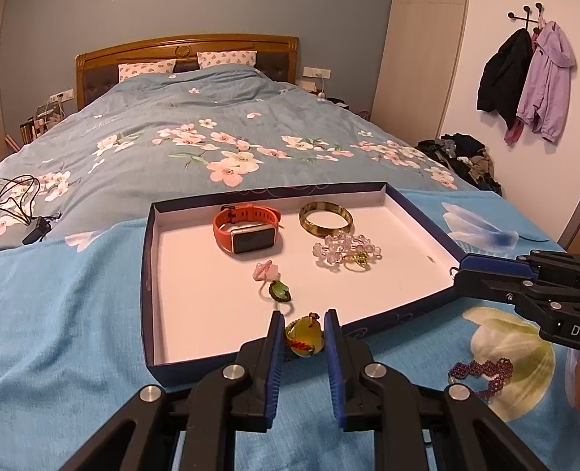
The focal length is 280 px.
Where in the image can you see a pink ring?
[265,269]

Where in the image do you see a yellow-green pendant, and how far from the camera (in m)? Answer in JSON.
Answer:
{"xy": [305, 336], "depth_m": 0.115}

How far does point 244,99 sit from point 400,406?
1615 millimetres

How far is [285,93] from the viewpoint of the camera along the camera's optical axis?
1577 mm

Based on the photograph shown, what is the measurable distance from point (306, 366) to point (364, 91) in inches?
106.76

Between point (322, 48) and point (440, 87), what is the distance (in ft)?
3.422

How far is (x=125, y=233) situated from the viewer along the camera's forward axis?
26.3 centimetres

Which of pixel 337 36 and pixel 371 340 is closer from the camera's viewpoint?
pixel 371 340

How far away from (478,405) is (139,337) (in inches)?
8.12

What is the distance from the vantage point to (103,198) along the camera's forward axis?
0.407 metres

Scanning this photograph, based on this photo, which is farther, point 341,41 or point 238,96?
point 341,41

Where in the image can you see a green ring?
[280,291]

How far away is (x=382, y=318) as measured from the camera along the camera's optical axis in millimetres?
183

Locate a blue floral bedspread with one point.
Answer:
[53, 318]

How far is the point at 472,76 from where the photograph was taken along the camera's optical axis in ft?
4.362

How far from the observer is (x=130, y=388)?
0.457 feet

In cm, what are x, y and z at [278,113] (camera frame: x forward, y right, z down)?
(110.8, -5.5, -52.7)

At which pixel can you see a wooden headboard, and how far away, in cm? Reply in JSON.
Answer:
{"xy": [188, 55], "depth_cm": 162.8}

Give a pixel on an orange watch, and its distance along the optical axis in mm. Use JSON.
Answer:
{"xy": [246, 231], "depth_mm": 246}

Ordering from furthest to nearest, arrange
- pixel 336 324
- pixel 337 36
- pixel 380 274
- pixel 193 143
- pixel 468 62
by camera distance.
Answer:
pixel 337 36 > pixel 468 62 > pixel 193 143 > pixel 380 274 > pixel 336 324

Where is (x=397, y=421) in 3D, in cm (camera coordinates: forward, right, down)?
(5.3, 2.6, 4.6)

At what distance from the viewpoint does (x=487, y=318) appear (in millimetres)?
213

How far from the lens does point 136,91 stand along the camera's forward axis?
1.320m
